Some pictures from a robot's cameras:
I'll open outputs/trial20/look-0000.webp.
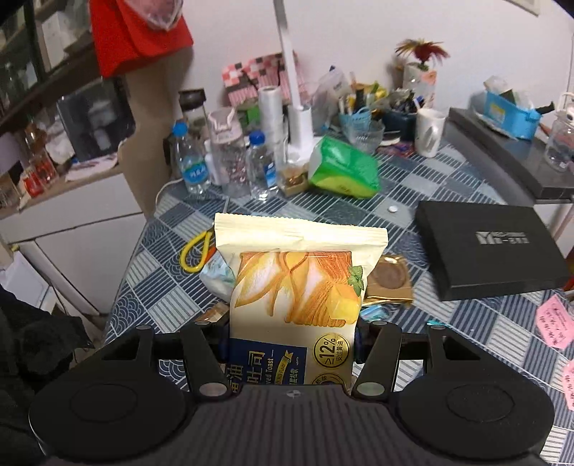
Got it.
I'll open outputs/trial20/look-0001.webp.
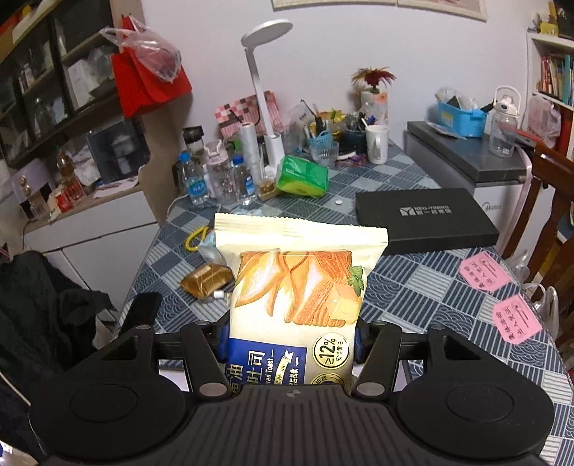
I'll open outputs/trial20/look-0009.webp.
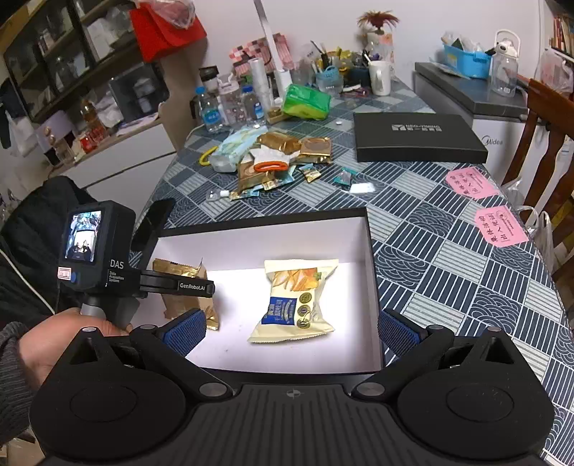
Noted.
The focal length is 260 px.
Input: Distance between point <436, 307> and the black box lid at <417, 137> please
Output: about 16.4 inches
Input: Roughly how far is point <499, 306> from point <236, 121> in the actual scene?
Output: about 35.2 inches
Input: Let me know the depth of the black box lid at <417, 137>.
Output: about 21.8 inches
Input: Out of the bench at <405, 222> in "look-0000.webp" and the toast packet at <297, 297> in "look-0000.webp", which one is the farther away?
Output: the bench
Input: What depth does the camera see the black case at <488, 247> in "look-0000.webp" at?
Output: about 15.1 inches
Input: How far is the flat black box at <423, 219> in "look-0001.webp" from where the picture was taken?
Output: about 22.1 inches
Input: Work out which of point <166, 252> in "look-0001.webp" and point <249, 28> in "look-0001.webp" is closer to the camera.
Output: point <166, 252> in "look-0001.webp"
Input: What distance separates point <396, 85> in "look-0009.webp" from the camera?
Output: about 35.6 inches
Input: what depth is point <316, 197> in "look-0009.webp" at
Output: about 21.3 inches
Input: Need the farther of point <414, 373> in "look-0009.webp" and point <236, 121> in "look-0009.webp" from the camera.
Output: point <236, 121> in "look-0009.webp"
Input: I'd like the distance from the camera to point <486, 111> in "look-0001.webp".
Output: about 29.7 inches
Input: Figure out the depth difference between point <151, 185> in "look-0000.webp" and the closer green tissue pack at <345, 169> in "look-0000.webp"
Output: about 8.0 inches
